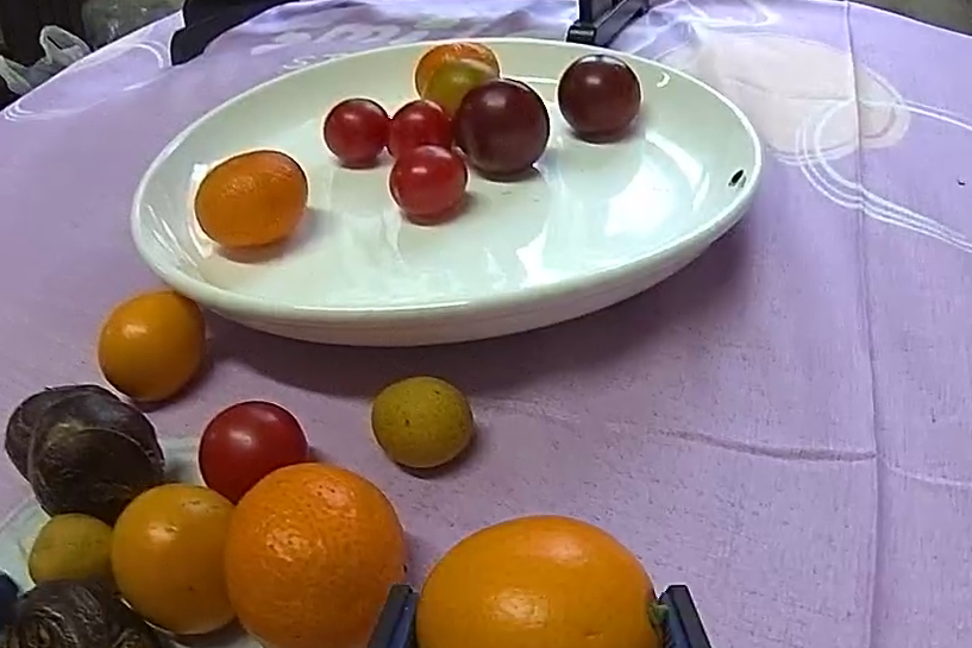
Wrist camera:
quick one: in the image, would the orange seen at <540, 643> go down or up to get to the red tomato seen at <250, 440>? up
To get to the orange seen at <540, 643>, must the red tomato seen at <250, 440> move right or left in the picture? right
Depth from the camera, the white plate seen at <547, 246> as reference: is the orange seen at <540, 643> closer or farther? closer
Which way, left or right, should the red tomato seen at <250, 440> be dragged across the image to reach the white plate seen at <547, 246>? right
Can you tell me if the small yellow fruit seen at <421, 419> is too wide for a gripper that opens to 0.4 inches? yes
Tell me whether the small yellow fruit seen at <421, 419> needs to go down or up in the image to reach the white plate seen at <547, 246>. up
